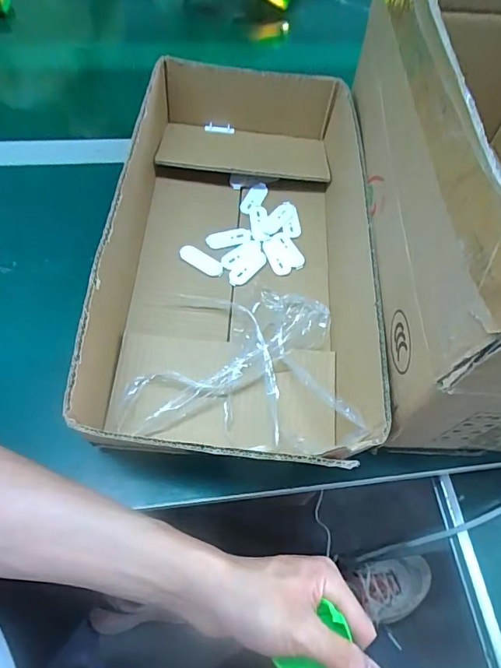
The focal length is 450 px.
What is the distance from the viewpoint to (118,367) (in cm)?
39.6

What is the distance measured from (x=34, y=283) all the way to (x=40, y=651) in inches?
15.53

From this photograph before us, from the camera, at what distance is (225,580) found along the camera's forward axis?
0.942 ft

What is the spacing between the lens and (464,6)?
0.46 m

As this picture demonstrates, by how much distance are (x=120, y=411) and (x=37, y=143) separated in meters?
0.38

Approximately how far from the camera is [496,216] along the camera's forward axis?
7.81 inches

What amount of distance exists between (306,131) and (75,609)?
633 mm

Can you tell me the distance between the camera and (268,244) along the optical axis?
489 mm

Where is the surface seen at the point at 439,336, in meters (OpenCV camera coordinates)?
(0.107, 0.002, 0.252)

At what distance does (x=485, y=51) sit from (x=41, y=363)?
1.882 ft

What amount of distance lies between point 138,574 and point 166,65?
49.8cm

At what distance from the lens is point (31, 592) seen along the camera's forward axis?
49.3 cm

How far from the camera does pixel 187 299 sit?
1.466ft

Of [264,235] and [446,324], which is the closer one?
[446,324]

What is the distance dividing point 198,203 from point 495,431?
0.40 meters

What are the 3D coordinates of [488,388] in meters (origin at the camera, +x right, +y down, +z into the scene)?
(0.133, 0.030, 0.248)

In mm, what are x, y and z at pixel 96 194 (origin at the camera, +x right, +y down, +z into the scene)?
(-183, -166, 530)

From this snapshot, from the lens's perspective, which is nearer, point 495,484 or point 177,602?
point 177,602

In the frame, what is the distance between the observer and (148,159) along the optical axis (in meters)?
0.48

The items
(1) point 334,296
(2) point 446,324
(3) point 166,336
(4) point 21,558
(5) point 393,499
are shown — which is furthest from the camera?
(5) point 393,499

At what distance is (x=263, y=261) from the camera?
0.48 m

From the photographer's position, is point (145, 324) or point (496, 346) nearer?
point (496, 346)

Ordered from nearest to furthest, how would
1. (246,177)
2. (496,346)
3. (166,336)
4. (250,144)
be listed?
(496,346)
(166,336)
(246,177)
(250,144)
